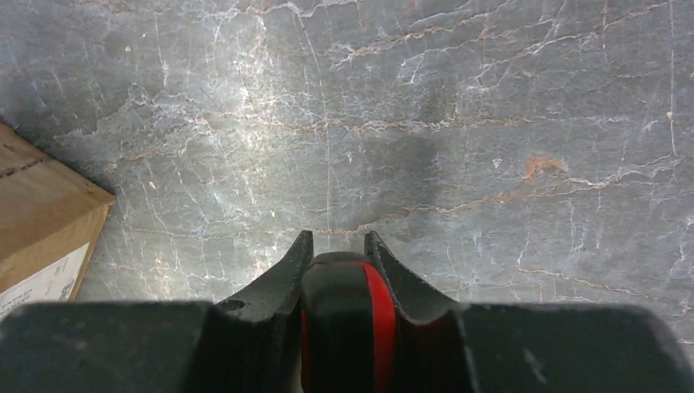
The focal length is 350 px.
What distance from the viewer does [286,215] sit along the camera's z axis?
8.03 inches

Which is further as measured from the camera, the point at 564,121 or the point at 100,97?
the point at 100,97

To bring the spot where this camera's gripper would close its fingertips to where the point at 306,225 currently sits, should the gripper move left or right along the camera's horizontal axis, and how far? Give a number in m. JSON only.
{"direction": "left", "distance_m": 0.021}

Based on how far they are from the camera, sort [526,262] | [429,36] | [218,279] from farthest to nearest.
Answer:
[218,279], [526,262], [429,36]

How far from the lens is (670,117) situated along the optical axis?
0.154 metres

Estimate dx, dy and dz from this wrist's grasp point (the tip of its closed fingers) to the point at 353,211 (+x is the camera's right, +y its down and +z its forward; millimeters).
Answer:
(6, -9, 47)

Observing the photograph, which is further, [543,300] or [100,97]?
[543,300]

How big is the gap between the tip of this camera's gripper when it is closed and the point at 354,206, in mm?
48

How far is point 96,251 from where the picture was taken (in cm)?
23.7

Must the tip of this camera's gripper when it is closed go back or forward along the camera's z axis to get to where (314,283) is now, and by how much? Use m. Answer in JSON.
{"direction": "back", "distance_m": 0.063}

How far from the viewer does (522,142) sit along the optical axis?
0.550 ft

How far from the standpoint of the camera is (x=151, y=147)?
0.195m

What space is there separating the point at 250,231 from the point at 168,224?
0.053 m

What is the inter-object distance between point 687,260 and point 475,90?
147 millimetres

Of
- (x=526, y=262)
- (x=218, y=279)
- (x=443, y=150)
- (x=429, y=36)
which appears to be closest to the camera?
(x=429, y=36)

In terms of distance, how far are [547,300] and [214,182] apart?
20.4 cm

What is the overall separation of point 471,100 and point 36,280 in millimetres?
242

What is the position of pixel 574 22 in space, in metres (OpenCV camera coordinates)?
(0.094, -0.072, 0.143)

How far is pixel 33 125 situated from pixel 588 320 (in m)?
0.265

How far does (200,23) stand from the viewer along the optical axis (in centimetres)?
16.3

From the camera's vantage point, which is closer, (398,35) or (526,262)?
(398,35)

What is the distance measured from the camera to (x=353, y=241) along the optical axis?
8.08 inches

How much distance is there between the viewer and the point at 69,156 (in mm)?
206

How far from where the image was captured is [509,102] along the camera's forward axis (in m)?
0.160

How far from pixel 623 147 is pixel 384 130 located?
11.1cm

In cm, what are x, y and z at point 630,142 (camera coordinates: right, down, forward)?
(13.1, -2.5, 16.1)

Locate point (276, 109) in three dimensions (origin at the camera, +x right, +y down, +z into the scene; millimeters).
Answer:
(-34, -44, 176)
